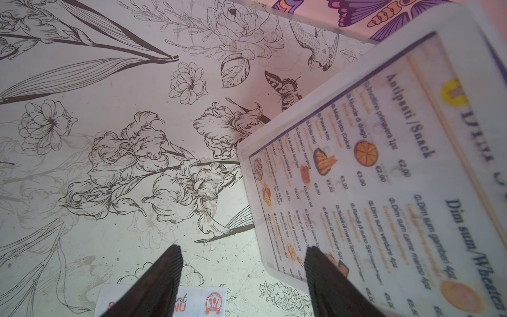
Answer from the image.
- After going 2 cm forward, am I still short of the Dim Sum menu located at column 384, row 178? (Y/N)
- Y.
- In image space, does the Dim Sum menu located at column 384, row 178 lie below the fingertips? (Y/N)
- N.
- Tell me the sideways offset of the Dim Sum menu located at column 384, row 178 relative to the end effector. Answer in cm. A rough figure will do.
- Right by 9 cm.
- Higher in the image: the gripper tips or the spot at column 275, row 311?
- The gripper tips.
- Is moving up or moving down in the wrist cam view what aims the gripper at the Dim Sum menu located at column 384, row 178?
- Up.
